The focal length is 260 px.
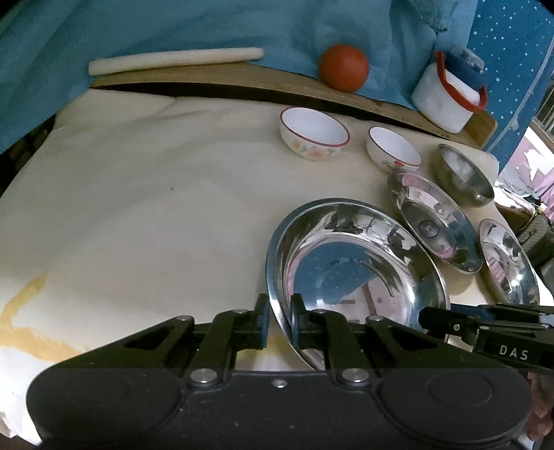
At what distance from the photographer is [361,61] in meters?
0.283

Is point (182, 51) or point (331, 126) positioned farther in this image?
point (331, 126)

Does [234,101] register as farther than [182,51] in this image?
Yes

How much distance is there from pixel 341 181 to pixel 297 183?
2.27 inches

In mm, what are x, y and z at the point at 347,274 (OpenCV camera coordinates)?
(55, 28, 210)

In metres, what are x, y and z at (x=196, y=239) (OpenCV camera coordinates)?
(-0.067, -0.001, 0.201)

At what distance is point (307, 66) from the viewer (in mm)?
323

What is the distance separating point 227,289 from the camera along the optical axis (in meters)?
0.184

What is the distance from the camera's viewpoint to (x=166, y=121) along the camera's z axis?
0.917ft

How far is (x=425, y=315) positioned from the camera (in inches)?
6.84

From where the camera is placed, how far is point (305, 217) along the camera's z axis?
20.5cm

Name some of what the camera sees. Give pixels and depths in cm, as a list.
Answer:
- cream-covered table [137, 207]: 20.1 cm

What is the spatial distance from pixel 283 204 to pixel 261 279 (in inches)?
3.30

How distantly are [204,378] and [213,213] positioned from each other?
179mm

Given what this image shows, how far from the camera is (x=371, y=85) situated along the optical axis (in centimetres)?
35.2

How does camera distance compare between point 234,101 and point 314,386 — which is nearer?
point 314,386

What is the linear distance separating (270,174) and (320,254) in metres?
0.107

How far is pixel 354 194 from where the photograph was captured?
28.6 centimetres
